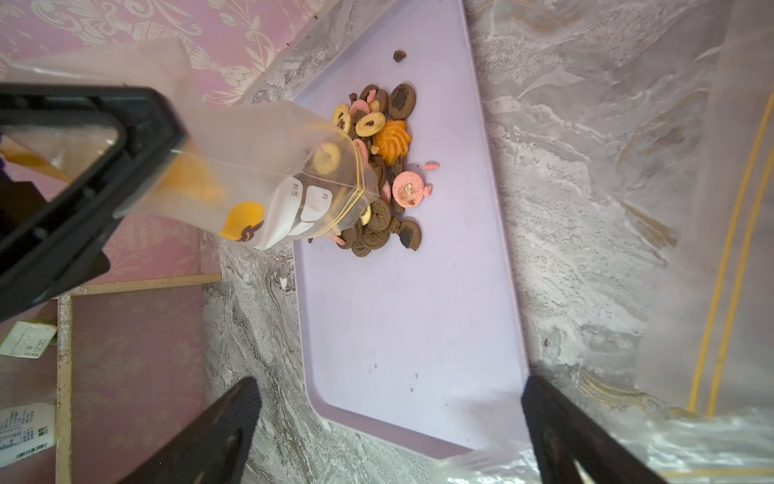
### Where does the ziploc bag seen at (259,190) lie vertically with respect to the gripper's line of approach, according to the wrist camera? No need to be exact. Reply in plain English.
The gripper's vertical error to the ziploc bag seen at (259,190), expressed in its own frame, is 2 in up.

### In a straight line, how far is the lilac tray seen at (415,360) from the fingertips? No need to be exact. Reply in plain English.
Right now, the lilac tray seen at (415,360) is 7 in from the gripper tips.

### Camera-to-ziploc bag seen at (259,190) range? No need to be exact. Reply in plain English.
In this image, the depth of the ziploc bag seen at (259,190) is roughly 5 in.

